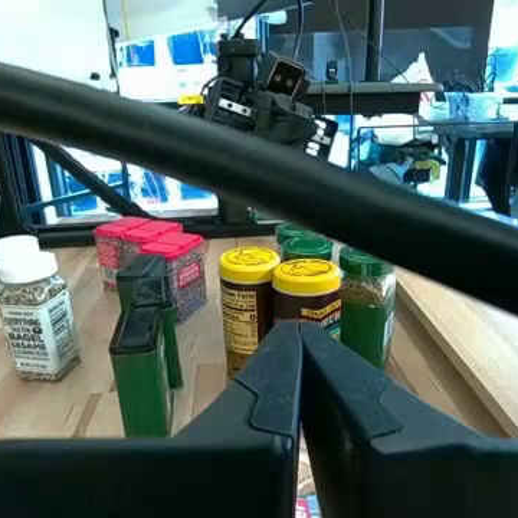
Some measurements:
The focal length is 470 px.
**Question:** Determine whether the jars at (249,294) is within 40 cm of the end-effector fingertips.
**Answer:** Yes.

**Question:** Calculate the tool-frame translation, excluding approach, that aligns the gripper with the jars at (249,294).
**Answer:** Left: 1.1 cm, then down: 9.1 cm.

